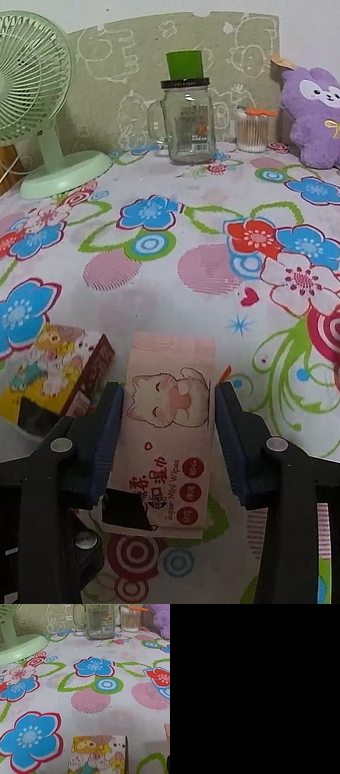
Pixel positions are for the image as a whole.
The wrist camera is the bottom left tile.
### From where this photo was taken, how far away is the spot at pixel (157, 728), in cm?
18.6 centimeters

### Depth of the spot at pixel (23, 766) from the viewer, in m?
0.157 meters

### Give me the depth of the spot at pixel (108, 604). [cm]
39.7 centimeters

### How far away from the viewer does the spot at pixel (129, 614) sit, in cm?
47.3 centimeters

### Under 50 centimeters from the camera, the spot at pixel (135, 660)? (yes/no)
yes

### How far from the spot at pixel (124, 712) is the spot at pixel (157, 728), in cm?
4.6 centimeters

